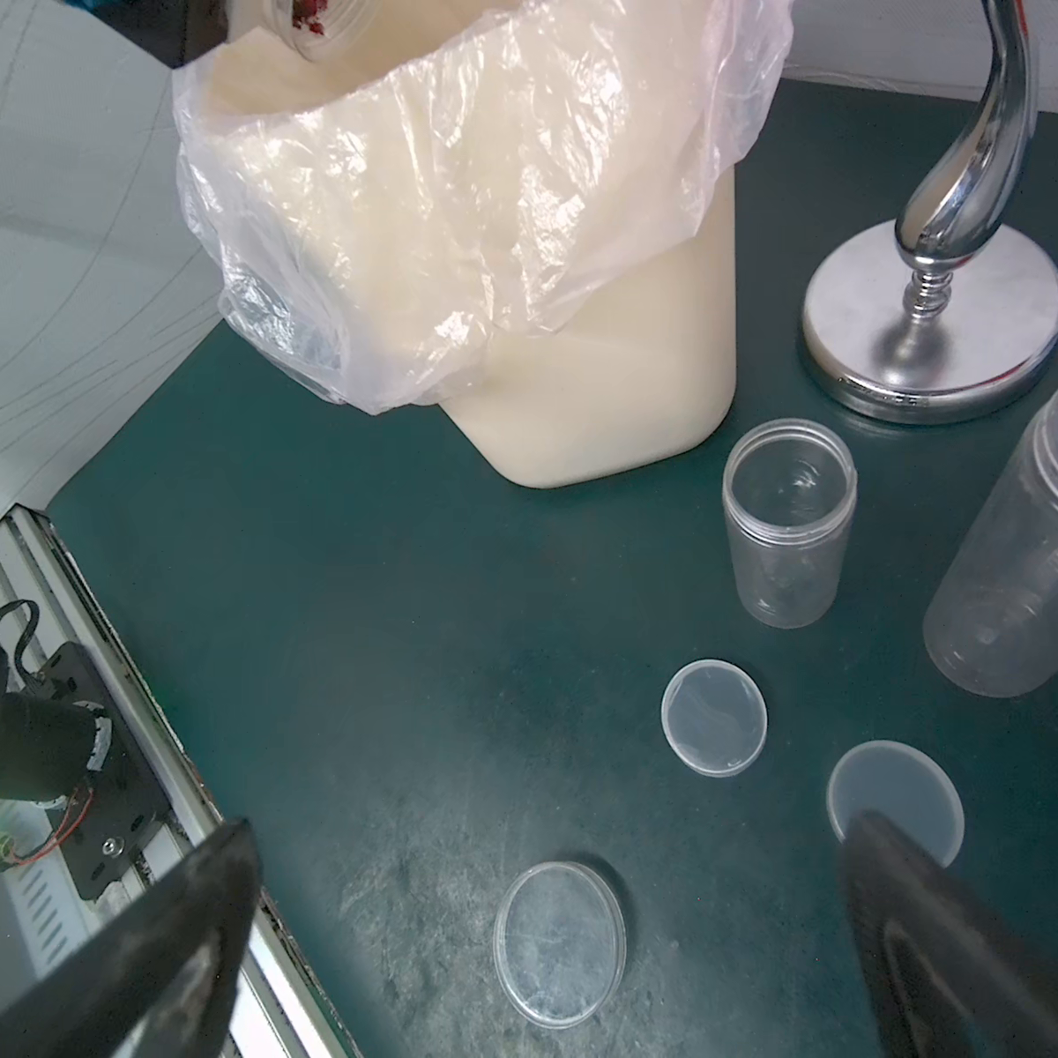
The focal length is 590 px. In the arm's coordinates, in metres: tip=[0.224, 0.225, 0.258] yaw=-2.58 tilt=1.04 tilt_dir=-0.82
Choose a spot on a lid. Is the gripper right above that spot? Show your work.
Lid: at (895, 796)
Where the gripper would land: (696, 887)
Gap right in the image ≈ 0.098 m
Gap up in the image ≈ 0.035 m
Image right, in the arm's axes = (cos(yaw), sin(yaw)) = (cos(-2.58), sin(-2.58)) = (-0.846, -0.533)
Image up, in the arm's axes = (-sin(yaw), cos(yaw)) = (0.533, -0.846)
Move = gap right * image right + gap up * image up = 0.098 * (-0.846, -0.533) + 0.035 * (0.533, -0.846) = (-0.064, -0.082) m
Goal = tip + move = (0.224, 0.225) + (-0.064, -0.082) = (0.160, 0.143) m
Length of the move = sqrt((-0.064)^2 + (-0.082)^2) = 0.104 m
Lined up (within 0.02 m)? 0.104 >= 0.02, so no
